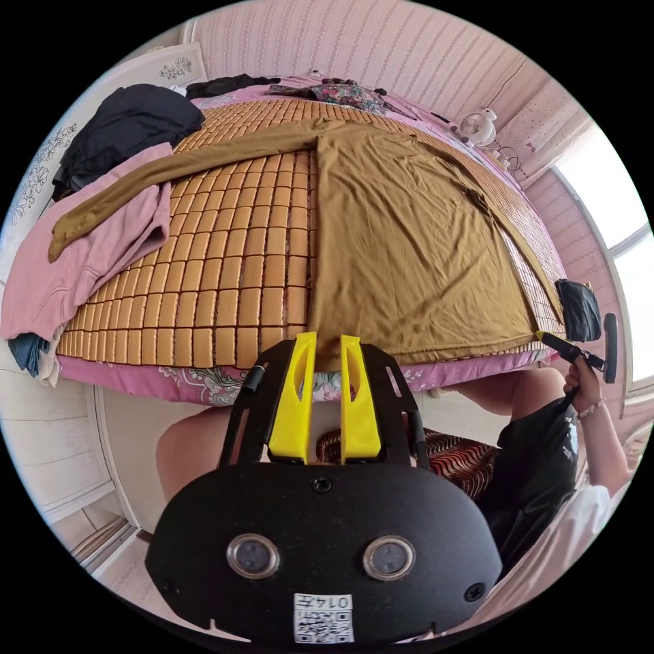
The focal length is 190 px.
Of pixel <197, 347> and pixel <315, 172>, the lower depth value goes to pixel <197, 347>.
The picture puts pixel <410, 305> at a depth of nine inches.
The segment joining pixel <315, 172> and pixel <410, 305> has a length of eleven inches.
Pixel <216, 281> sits seven inches from the camera.
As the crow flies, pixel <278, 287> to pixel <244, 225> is four inches.
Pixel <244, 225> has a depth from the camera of eight inches.
